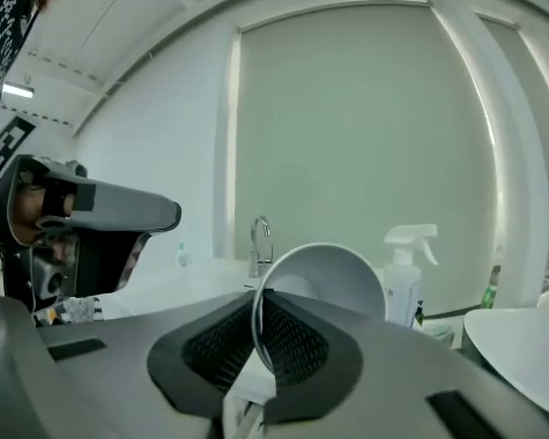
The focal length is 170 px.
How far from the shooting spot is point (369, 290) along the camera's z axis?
0.12 m

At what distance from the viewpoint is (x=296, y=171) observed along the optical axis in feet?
2.93

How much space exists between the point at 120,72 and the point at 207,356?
2.85 m

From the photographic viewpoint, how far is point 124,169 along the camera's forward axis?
1.20 metres

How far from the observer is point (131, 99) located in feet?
4.06

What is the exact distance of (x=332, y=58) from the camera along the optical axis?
0.79 meters

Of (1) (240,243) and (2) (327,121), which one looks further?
(1) (240,243)

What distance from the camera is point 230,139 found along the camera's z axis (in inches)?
38.65

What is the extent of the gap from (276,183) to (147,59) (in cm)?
214.9

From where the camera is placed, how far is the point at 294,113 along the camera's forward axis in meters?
0.88

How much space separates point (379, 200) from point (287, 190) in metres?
0.47

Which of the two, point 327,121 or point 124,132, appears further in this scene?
point 124,132

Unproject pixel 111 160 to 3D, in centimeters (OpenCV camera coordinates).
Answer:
(-171.7, -60.1, 132.5)

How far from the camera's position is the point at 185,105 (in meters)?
0.93

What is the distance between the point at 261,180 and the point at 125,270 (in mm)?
873

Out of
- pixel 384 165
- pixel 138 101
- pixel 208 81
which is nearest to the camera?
pixel 384 165

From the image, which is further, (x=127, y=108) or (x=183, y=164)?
(x=127, y=108)

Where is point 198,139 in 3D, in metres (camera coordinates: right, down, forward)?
(-0.444, -0.467, 0.889)

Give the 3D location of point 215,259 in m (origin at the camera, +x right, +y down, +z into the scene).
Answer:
(-0.299, 0.207, 0.850)

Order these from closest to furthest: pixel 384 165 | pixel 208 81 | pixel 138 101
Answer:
pixel 384 165, pixel 208 81, pixel 138 101

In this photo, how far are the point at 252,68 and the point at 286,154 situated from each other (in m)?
0.73

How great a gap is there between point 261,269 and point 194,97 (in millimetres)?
1127

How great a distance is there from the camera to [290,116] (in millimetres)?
889
